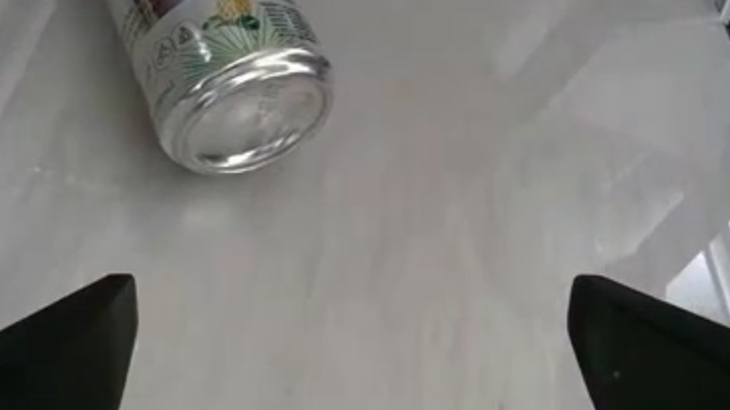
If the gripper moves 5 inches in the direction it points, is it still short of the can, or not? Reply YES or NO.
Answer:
NO
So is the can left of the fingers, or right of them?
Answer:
Left
